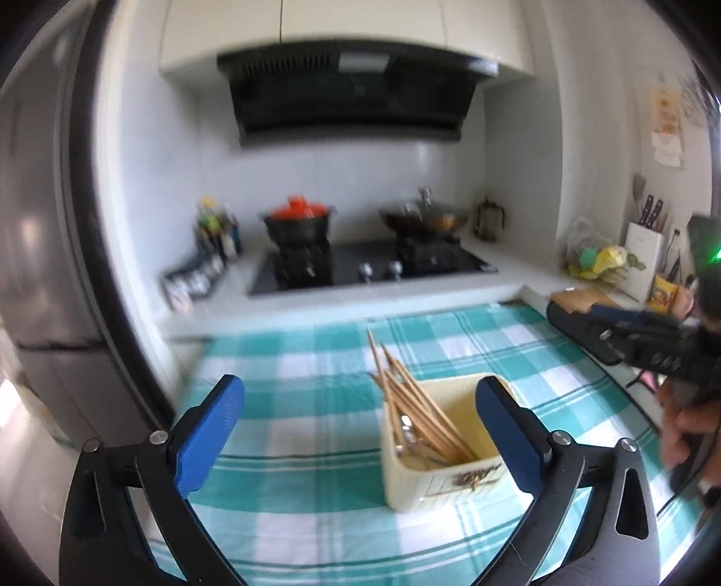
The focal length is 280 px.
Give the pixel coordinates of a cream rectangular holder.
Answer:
(444, 464)

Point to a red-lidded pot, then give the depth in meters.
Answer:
(300, 221), 0.778 meters

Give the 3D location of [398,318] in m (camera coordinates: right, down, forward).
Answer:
(0.098, 0.050, 0.678)

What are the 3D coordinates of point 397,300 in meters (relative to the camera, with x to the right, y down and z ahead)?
(0.096, 0.004, 0.670)

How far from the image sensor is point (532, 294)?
2.230 ft

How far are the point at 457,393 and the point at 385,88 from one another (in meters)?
0.964

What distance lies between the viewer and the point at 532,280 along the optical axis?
28.93 inches

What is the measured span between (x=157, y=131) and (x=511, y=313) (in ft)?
3.718

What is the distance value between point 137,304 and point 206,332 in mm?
194

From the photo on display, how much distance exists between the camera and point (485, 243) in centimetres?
110.7

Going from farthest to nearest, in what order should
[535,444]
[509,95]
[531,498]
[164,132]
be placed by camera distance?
1. [509,95]
2. [164,132]
3. [531,498]
4. [535,444]

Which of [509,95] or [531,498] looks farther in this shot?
[509,95]

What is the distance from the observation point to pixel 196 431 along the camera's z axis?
0.072m

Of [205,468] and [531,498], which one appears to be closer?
[205,468]

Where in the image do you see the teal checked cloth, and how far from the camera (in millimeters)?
(293,361), 556 millimeters

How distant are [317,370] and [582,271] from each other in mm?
886

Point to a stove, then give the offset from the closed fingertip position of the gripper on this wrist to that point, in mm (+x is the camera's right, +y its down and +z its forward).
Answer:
(374, 268), offset (51, -125, 715)

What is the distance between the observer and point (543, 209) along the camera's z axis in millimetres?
813

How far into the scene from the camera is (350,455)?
0.358 metres

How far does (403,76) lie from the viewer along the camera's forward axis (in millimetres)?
736

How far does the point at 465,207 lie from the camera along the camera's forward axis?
118.4cm

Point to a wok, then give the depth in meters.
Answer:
[424,221], 0.784 meters
